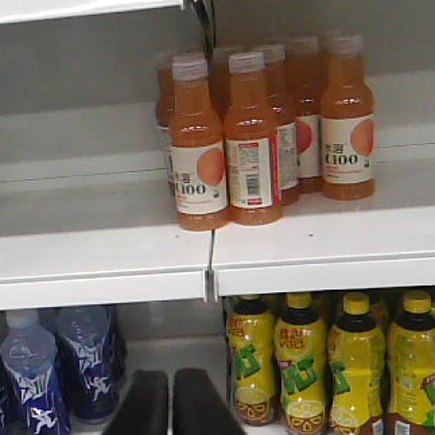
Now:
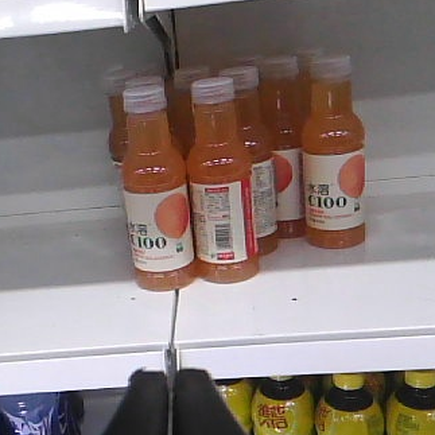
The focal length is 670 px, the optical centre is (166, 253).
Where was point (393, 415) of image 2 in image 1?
[394, 337]
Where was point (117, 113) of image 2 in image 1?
[165, 84]
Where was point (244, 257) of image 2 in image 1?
[270, 203]
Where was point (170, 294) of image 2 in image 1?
[207, 233]
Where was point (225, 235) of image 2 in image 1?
[254, 183]
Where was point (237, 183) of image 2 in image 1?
[265, 140]
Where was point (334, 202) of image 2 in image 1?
[347, 159]
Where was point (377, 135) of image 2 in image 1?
[386, 107]
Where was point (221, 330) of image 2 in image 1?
[250, 256]
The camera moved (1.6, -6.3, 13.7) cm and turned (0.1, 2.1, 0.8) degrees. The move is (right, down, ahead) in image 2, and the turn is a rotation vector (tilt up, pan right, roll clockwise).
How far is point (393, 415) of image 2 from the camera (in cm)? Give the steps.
Same point in image 1: (394, 337)
Lens distortion: small
Corrected for the turn = (394, 337) rotated by (-0.1, -2.1, -0.8) degrees = (368, 334)
Disparity in y = 334 - 415 = -81 px
Pixels from centre = 334 - 253 = 81 px
Depth = (focal length * move down - pixels from centre * move ahead) / disparity = (670 * (-6.3) - 81 * 13.7) / (-81) = (-4221 - 1109.7) / (-81) = -5330.7 / (-81) = 65.8 cm
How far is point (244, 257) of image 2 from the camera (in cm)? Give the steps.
Same point in image 1: (270, 203)
Lens distortion: small
Corrected for the turn = (270, 203) rotated by (-0.1, -2.1, -0.8) degrees = (244, 203)
Disparity in y = 203 - 257 = -54 px
Pixels from centre = 203 - 253 = -50 px
Depth = (focal length * move down - pixels from centre * move ahead) / disparity = (670 * (-6.3) - (-50) * 13.7) / (-54) = (-4221 - (-685)) / (-54) = -3536 / (-54) = 65.5 cm
